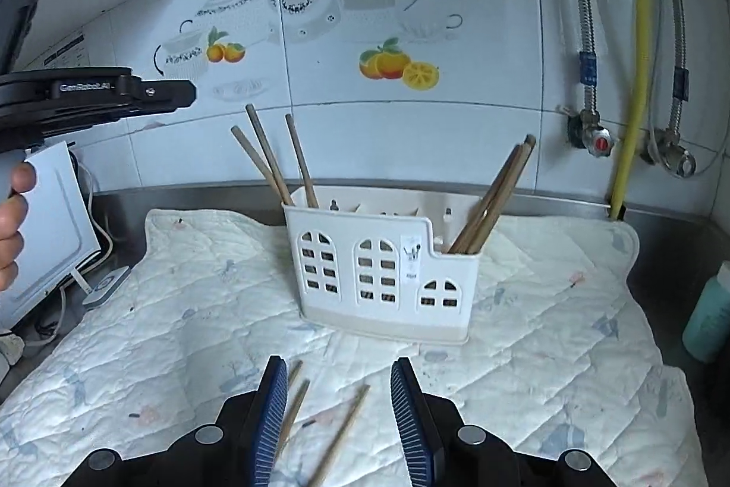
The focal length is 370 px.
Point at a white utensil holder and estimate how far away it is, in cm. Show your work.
Position in the image: (374, 269)
Opposite edges: (293, 259), (478, 269)
Size in the image = √((478 − 293)² + (269 − 259)²) = 185 px
Actual size ≈ 18.7 cm
Depth = focal length × actual size ÷ size in the image = 370 × 18.7 ÷ 185 = 37.4 cm
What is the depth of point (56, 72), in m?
0.105
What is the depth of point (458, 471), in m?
0.069
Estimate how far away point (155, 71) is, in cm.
47.8
